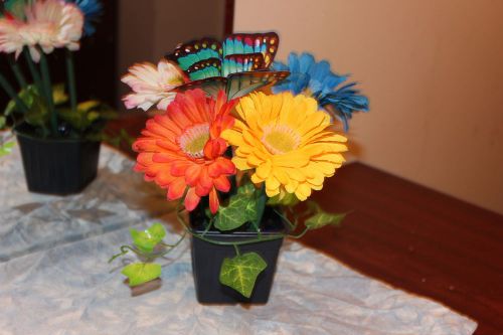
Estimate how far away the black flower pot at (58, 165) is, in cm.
88.9
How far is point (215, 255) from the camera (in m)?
0.64
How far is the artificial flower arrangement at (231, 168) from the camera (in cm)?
56.2
